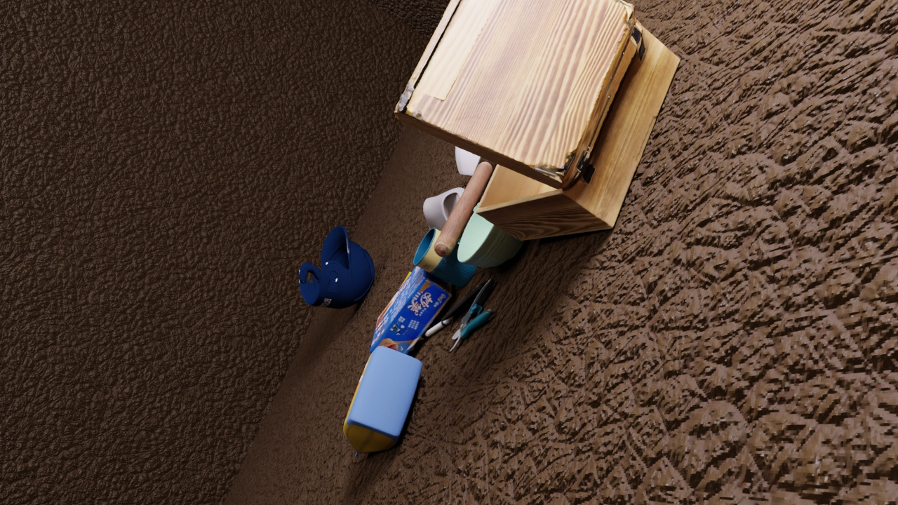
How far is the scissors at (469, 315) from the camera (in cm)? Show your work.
Edge pixels: (494, 280), (449, 350)
True size across the view ≈ 14.0 cm
Size in the image = √((494 - 449)² + (350 - 280)²) = 83 px
Focal length ≈ 640 px
Depth = focal length · true size / size in the image = 640 · 14.0 / 83 = 108.0 cm
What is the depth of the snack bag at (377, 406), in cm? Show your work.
Edge pixels: (398, 351), (361, 452)
True size across the view ≈ 20.6 cm
Size in the image = √((398 - 361)² + (452 - 351)²) = 108 px
Depth = focal length · true size / size in the image = 640 · 20.6 / 108 = 122.1 cm
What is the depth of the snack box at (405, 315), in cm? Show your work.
Edge pixels: (429, 275), (370, 352)
True size across the view ≈ 20.3 cm
Size in the image = √((429 - 370)² + (352 - 275)²) = 97 px
Depth = focal length · true size / size in the image = 640 · 20.3 / 97 = 133.9 cm
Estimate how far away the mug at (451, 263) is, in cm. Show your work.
Edge pixels: (419, 244), (474, 274)
True size across the view ≈ 12.4 cm
Size in the image = √((474 - 419)² + (274 - 244)²) = 63 px
Depth = focal length · true size / size in the image = 640 · 12.4 / 63 = 126.0 cm
